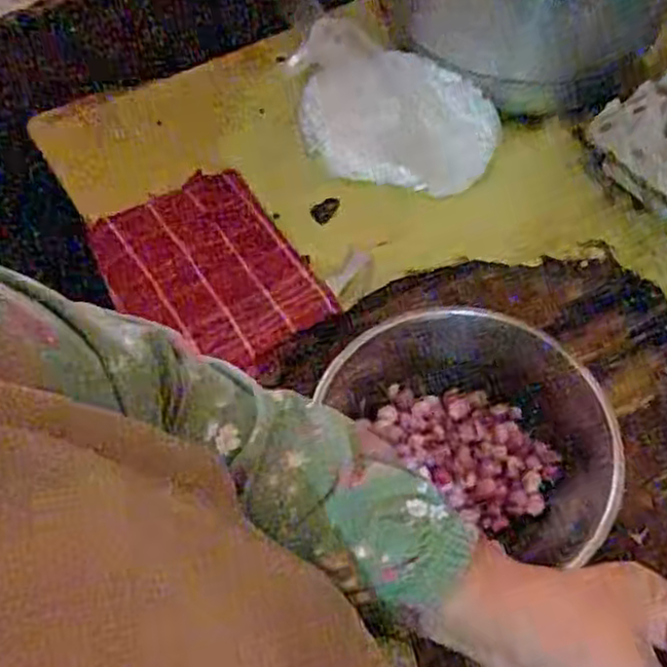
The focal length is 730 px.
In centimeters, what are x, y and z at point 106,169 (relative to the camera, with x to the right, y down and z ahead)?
(-25.6, -18.9, 84.3)

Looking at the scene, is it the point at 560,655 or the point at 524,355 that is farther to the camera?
the point at 524,355

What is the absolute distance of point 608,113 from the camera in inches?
29.10

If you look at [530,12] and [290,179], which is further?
[290,179]

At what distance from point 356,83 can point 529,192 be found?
0.24 m

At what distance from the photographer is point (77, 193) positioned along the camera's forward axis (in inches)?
33.54

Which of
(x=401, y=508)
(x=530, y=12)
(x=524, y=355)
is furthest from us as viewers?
(x=530, y=12)

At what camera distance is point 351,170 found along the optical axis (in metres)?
0.83

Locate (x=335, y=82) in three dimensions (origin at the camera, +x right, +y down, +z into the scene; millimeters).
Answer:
(3, -274, 783)

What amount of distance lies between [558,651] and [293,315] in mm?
446

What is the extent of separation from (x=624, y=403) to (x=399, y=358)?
220 millimetres

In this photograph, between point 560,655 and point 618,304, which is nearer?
point 560,655

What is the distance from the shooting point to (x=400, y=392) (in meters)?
0.65

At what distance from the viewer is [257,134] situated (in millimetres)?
816

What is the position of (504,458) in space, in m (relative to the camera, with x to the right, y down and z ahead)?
(0.145, 0.104, 0.619)

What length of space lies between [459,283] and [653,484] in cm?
25.7

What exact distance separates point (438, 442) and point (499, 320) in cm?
11.6

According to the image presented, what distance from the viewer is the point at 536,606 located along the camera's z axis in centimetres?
35.3

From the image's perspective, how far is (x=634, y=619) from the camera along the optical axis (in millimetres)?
350

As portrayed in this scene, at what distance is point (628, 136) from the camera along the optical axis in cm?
74.2

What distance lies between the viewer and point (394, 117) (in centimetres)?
81.3

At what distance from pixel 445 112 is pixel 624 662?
2.045ft

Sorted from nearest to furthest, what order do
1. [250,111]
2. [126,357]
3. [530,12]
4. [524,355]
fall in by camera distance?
1. [126,357]
2. [524,355]
3. [530,12]
4. [250,111]
